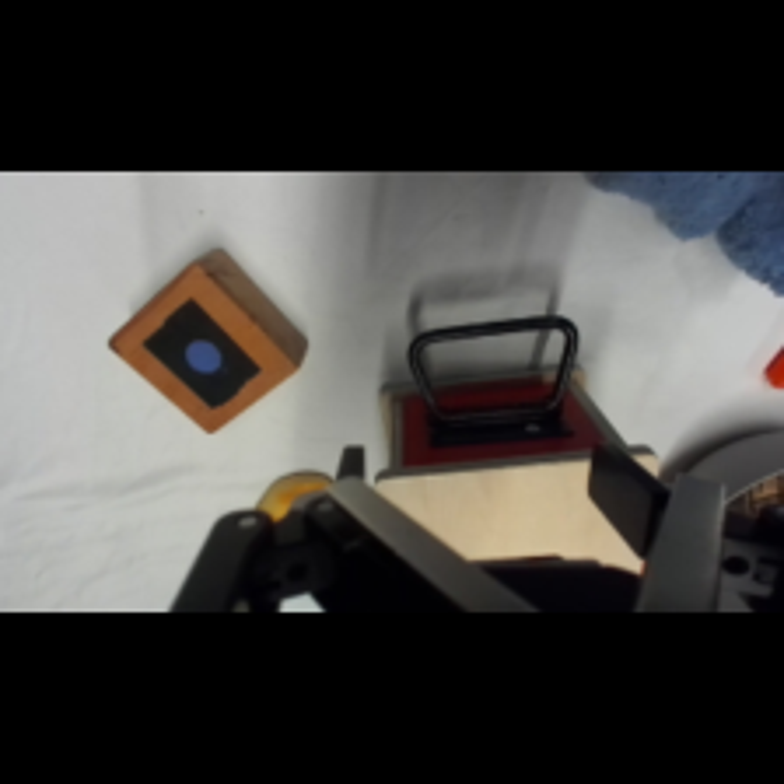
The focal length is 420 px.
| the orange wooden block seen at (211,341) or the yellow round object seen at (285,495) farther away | The yellow round object |
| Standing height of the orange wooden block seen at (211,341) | 3.8 centimeters |
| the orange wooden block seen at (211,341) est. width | 9.4 centimeters |
